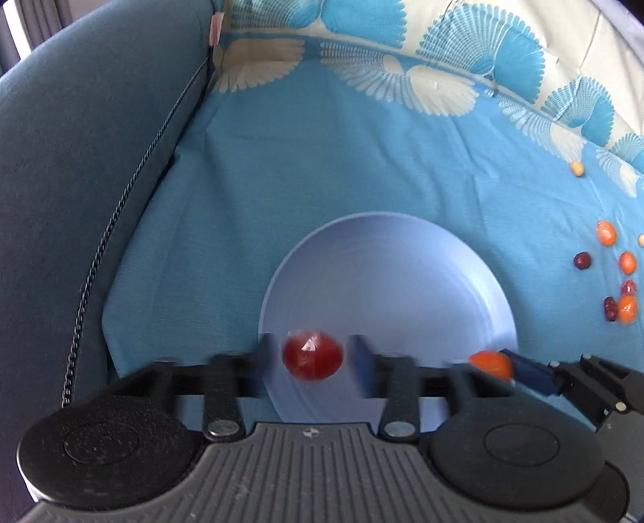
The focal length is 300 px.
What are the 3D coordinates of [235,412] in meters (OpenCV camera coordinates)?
(-0.019, 0.035, 0.066)

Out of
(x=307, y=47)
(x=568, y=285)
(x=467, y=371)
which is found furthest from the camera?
(x=307, y=47)

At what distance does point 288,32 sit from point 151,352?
0.458m

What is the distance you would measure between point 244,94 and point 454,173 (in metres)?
0.282

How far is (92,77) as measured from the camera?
0.494ft

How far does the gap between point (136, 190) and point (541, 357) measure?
0.399 m

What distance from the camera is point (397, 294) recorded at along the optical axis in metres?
0.226

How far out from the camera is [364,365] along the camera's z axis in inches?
4.15

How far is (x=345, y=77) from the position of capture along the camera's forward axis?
373 millimetres

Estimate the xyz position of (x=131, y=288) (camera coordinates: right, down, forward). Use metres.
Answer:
(-0.137, 0.015, 0.197)

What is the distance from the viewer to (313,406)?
0.177 metres

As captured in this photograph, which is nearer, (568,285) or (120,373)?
(120,373)

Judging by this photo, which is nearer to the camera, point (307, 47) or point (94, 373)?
point (94, 373)

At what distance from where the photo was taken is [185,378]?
0.274 ft

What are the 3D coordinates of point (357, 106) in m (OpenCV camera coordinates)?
(0.056, -0.208, 0.342)

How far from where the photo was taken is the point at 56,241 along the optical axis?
13.4 cm

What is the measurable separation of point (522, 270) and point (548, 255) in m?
0.062

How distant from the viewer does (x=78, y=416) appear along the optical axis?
1.99 inches

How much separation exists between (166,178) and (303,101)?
0.197m

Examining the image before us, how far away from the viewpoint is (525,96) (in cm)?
39.7

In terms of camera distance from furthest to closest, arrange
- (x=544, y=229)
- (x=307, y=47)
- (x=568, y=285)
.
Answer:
(x=307, y=47) → (x=544, y=229) → (x=568, y=285)

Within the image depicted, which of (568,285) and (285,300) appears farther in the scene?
(568,285)

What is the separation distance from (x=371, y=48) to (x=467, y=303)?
0.406 meters
